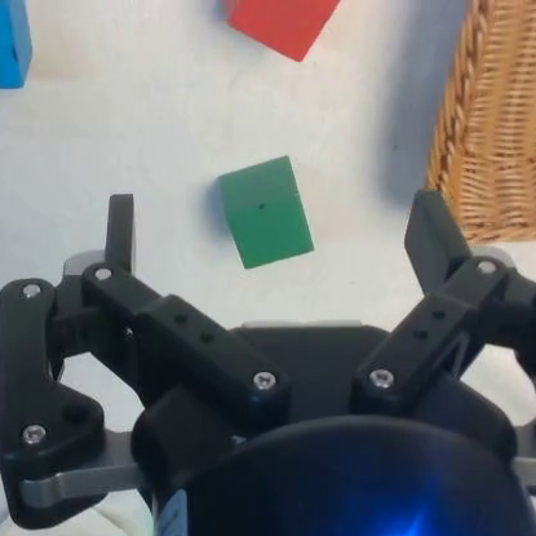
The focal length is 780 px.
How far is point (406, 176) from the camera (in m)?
0.56
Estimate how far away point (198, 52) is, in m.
0.49
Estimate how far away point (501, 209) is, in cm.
52.7
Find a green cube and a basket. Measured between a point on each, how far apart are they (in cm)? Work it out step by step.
Green cube: at (258, 194), depth ~ 51.9 cm
Basket: at (508, 154), depth ~ 52.8 cm
Offset in the image plane ~ 16.9 cm
Depth offset = 52.8 - 51.9 = 0.9 cm
Total distance = sqrt(offset in the image plane**2 + depth offset**2) = sqrt(16.9**2 + 0.9**2) = 16.9 cm
